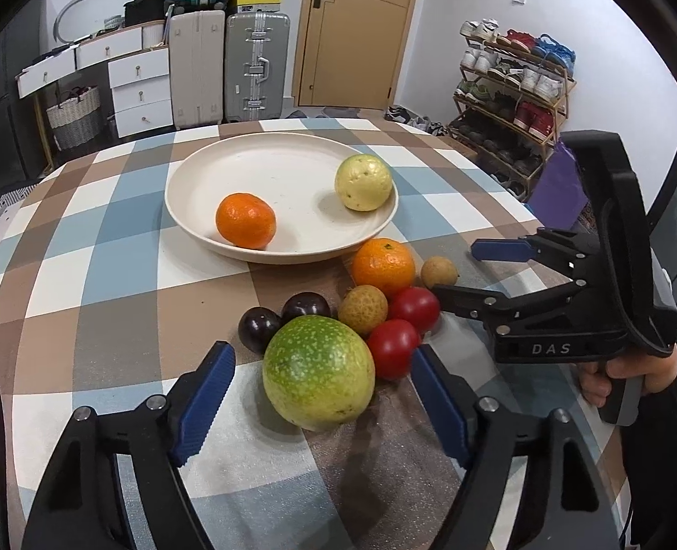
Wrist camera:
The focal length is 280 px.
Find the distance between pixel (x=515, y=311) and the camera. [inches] 5.4 inches
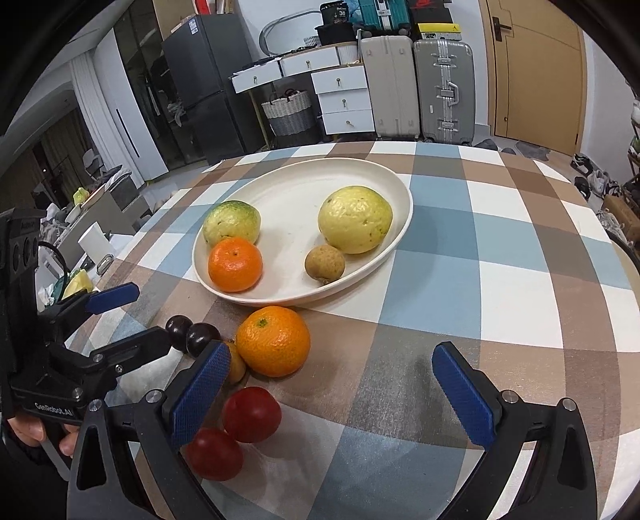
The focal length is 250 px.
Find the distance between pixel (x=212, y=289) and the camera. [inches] 6.0 inches
